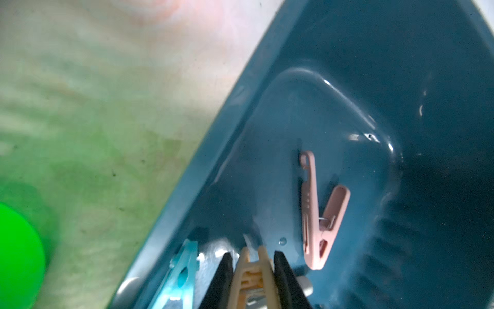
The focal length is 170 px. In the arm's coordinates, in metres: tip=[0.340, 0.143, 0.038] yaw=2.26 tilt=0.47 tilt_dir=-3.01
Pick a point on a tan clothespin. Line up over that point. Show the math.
Tan clothespin: pixel (252, 278)
Where the gripper would land: (250, 259)
Error right in the image ≈ -0.003 m
Error up in the image ≈ 0.000 m
Image right, in the arm's axes = (cos(yaw), sin(yaw)) = (cos(2.26), sin(2.26)) = (-0.636, 0.772)
Image up, in the arm's axes = (-sin(yaw), cos(yaw)) = (-0.772, -0.636)
Move = error right × image right + error up × image up = -0.003 × (-0.636, 0.772) + 0.000 × (-0.772, -0.636) = (0.002, -0.002) m
Goal = tip + move = (0.340, 0.143) + (0.002, -0.002) = (0.342, 0.141) m
Length of the move = √(0.002² + (-0.002)²) = 0.003 m
Lined up to begin with (within 0.02 m)? 0.003 < 0.02, so yes
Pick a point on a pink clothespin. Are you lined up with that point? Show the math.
Pink clothespin: pixel (311, 221)
Where the gripper would land: (250, 259)
Error right in the image ≈ 0.047 m
Error up in the image ≈ 0.009 m
Image right, in the arm's axes = (cos(yaw), sin(yaw)) = (cos(2.26), sin(2.26)) = (-0.636, 0.772)
Image up, in the arm's axes = (-sin(yaw), cos(yaw)) = (-0.772, -0.636)
Move = error right × image right + error up × image up = 0.047 × (-0.636, 0.772) + 0.009 × (-0.772, -0.636) = (-0.037, 0.031) m
Goal = tip + move = (0.340, 0.143) + (-0.037, 0.031) = (0.303, 0.174) m
Length of the move = √((-0.037)² + 0.031²) = 0.048 m
Lined up (within 0.02 m)? 0.048 ≥ 0.02, so no
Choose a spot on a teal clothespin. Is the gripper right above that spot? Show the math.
Teal clothespin: pixel (181, 272)
Where the gripper would land: (250, 259)
Error right in the image ≈ -0.037 m
Error up in the image ≈ -0.009 m
Image right, in the arm's axes = (cos(yaw), sin(yaw)) = (cos(2.26), sin(2.26)) = (-0.636, 0.772)
Image up, in the arm's axes = (-sin(yaw), cos(yaw)) = (-0.772, -0.636)
Move = error right × image right + error up × image up = -0.037 × (-0.636, 0.772) + (-0.009) × (-0.772, -0.636) = (0.030, -0.023) m
Goal = tip + move = (0.340, 0.143) + (0.030, -0.023) = (0.370, 0.120) m
Length of the move = √(0.030² + (-0.023)²) = 0.038 m
Lined up (within 0.02 m)? 0.038 ≥ 0.02, so no
